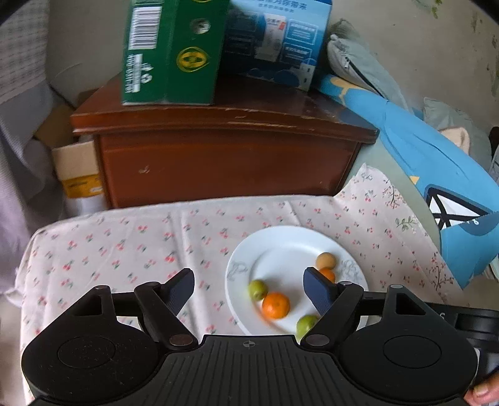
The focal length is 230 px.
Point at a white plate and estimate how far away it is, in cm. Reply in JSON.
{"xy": [281, 247], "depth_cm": 33.7}
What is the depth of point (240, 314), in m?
0.245
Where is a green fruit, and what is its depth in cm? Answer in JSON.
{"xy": [258, 289], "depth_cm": 25.7}
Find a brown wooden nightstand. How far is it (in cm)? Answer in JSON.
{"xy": [225, 159], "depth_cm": 33.5}
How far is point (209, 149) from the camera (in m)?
0.315
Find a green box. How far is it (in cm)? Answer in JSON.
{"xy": [171, 53], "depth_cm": 20.0}
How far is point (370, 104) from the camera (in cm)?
37.8
